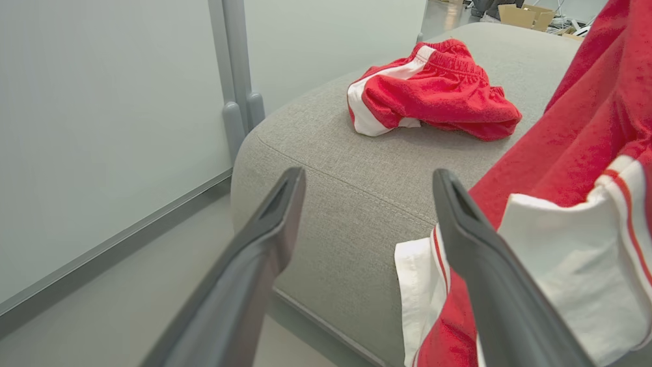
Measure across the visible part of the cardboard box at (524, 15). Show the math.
Actual size ≈ 34.9 cm
Endpoints: (498, 10), (551, 21)
Size in pixels = √((551 − 498)² + (21 − 10)²) = 54 px
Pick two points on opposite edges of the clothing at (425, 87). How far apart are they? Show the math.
Actual size ≈ 18.5 cm
Endpoints: (350, 85), (502, 90)
Size in pixels = √((502 − 350)² + (90 − 85)²) = 152 px
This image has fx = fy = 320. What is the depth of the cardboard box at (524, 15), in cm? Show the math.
Distance from the camera = focal length × actual size ÷ size in pixels = 320 × 34.9 ÷ 54 = 206.8 cm
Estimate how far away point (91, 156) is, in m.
0.47
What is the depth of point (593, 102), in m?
0.17
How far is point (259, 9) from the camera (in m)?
0.64
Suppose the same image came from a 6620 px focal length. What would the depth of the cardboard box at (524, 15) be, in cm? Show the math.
Distance from the camera = focal length × actual size ÷ size in pixels = 6620 × 34.9 ÷ 54 = 4278.5 cm
